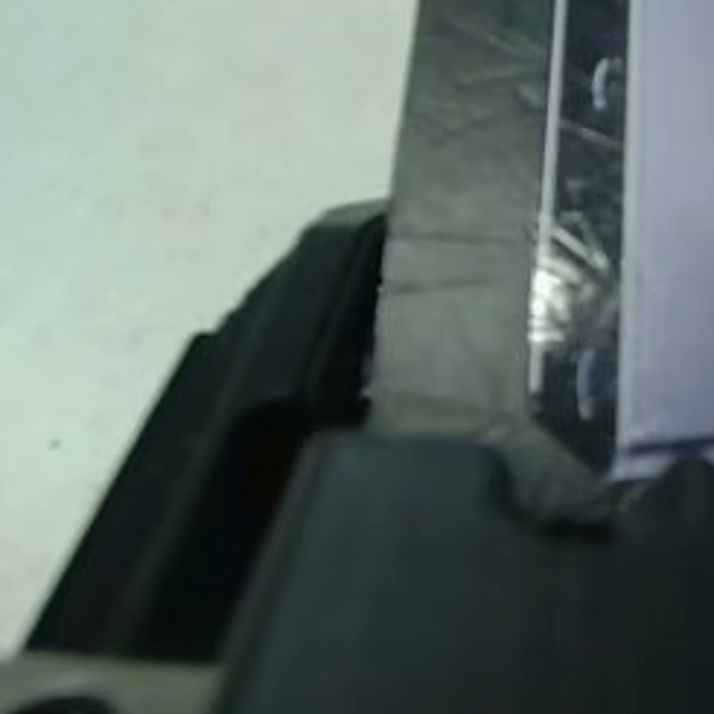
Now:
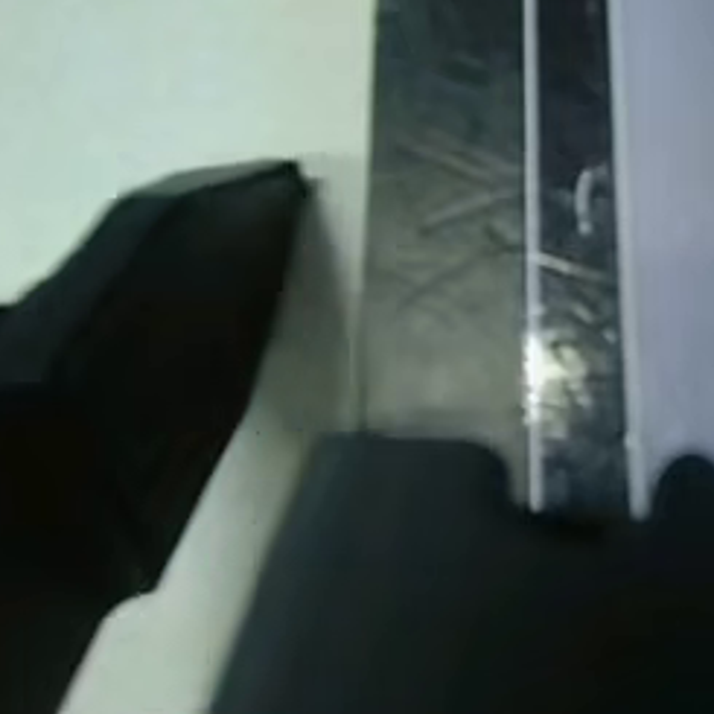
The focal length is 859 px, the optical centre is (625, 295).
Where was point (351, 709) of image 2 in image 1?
on the gripper
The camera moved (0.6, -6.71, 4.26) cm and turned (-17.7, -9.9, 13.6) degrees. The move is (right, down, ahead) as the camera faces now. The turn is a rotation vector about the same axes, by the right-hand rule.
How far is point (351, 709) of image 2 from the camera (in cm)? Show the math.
Match in image 1: it moves with the camera, so can't triangulate
Depth ≈ 4.5 cm
